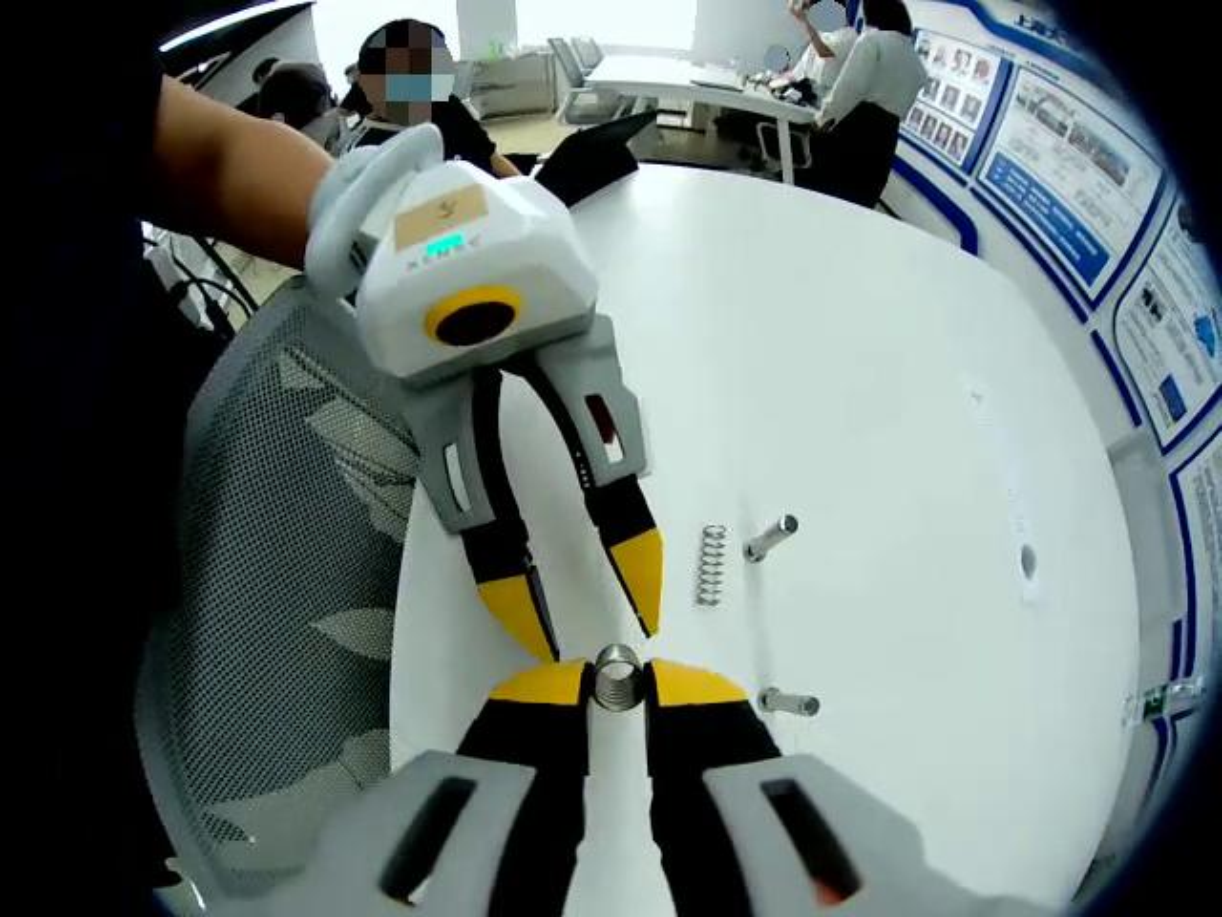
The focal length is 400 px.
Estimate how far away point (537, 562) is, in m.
0.253
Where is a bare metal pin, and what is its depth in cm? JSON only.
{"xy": [757, 549], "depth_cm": 24.5}
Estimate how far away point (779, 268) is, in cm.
40.8
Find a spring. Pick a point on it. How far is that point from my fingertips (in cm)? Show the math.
Where the fingertips would meet: pixel (630, 657), depth: about 12.5 cm
Spring: pixel (711, 572), depth: about 25.3 cm
Forward = object depth - fingertip depth = 25.3 - 12.5 = 12.8 cm
Right of the fingertips: about 5.7 cm
Down from the fingertips: about 0.3 cm
Straight-line distance = sqrt(forward^2 + right^2 + down^2) = sqrt(12.8^2 + 5.7^2 + 0.3^2) = 14.0 cm
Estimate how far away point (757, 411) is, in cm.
31.1
